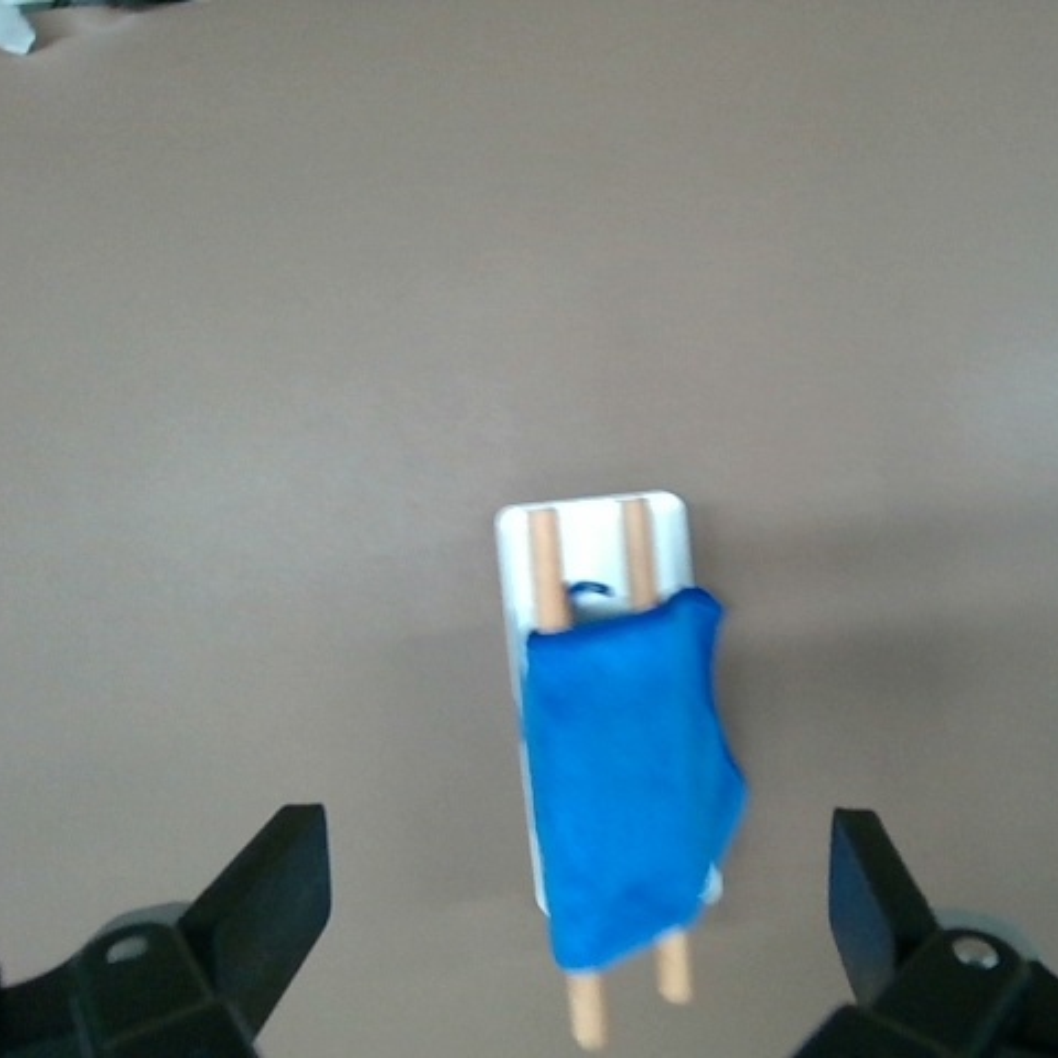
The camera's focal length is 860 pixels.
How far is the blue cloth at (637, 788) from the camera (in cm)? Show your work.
Actual span ≈ 14.8 cm
Edges: (616, 618), (656, 937)
Apparent span = √((656 − 616)² + (937 − 618)²) = 321 px
Depth = focal length × actual span / apparent span = 860 × 14.8 / 321 = 39.7 cm
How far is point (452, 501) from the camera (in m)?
0.50
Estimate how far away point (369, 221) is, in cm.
49.3
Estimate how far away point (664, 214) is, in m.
0.50
